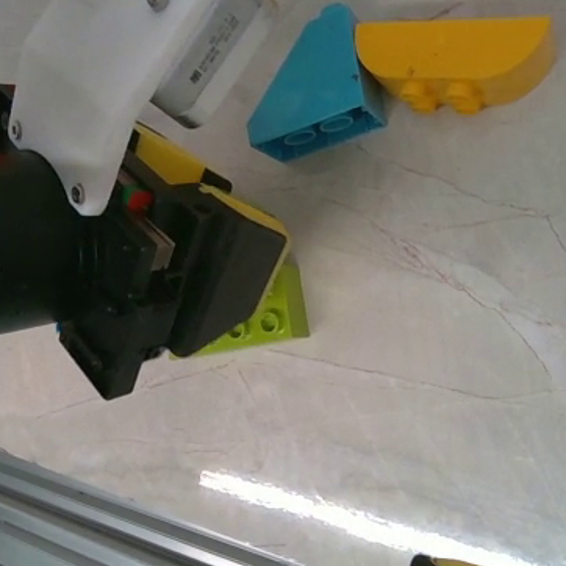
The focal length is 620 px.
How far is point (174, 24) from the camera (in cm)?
14.7
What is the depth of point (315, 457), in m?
0.273
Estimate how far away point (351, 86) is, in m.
0.224
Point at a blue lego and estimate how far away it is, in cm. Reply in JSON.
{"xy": [322, 100], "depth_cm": 23.0}
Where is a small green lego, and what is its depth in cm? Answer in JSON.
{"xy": [279, 319], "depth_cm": 25.7}
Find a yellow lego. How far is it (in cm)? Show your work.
Pixel: (472, 64)
Opposite edges: (367, 69), (553, 63)
Span in the image = sqrt((553 - 367)^2 + (69 - 63)^2) = 186 px
Real span: about 6.2 cm
Depth = focal length * real span / span in the image = 620 * 6.2 / 186 = 20.7 cm
